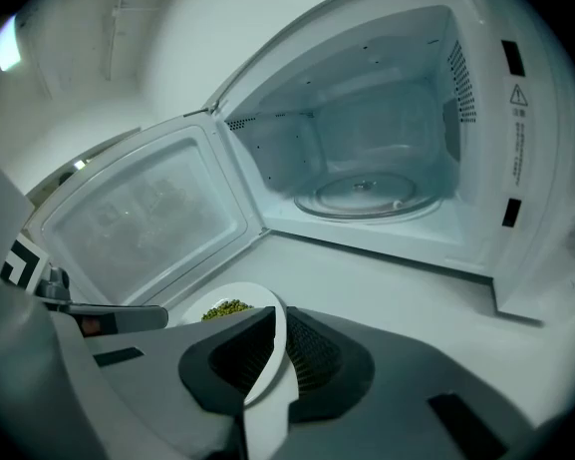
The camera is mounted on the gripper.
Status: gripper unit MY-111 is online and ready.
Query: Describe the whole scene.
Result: A white microwave stands open on a white surface, with a glass turntable inside. In front of it, a gripper with dark ridged pads is at the rim of a white plate holding small green pieces that look like food. The view is wide-angle, with dark corners.
Query: If I'm looking through this camera, how far away is point [248, 142]?
Result: By my estimate, point [248, 142] is 23.7 cm from the camera.
Query: What's the camera's distance to point [317, 333]?
Result: Point [317, 333] lies at roughly 6.9 cm from the camera.
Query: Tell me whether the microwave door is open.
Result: Yes, it's open.
Query: How much distance separates the camera from the plate seen at [259, 296]?
Result: In camera coordinates, the plate seen at [259, 296] has a depth of 16.7 cm.
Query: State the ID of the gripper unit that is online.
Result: MY-111
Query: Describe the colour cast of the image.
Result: Cool, slightly blue-green.
Query: Depth estimate for point [147, 203], please.
Result: By my estimate, point [147, 203] is 16.4 cm from the camera.
